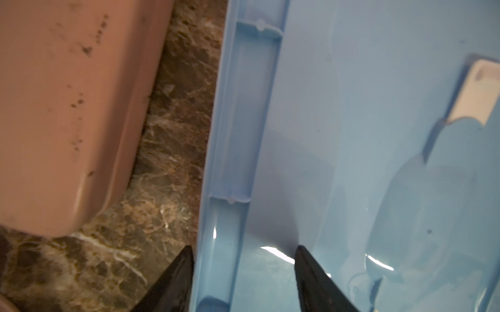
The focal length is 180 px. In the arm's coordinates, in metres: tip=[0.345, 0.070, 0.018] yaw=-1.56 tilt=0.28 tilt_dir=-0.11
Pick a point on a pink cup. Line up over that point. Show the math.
Pink cup: at (68, 108)
Spot straight below the gripper: (241, 248)
Error right in the image ≈ -0.059 m
Error up in the image ≈ 0.072 m
Image right, in the arm's axes = (cos(yaw), sin(yaw)) = (cos(-1.56), sin(-1.56)) = (0.011, -1.000)
Image up, in the arm's axes = (-sin(yaw), cos(yaw)) = (1.000, 0.011)
Move = error right · image right + error up · image up = -0.059 · (0.011, -1.000) + 0.072 · (1.000, 0.011) = (0.071, 0.060) m
Goal = tip + move = (0.345, 0.070) + (0.071, 0.060) = (0.416, 0.130) m
Length of the move = √(0.071² + 0.060²) = 0.093 m
Lined up to begin with (within 0.02 m)? 0.093 ≥ 0.02, so no
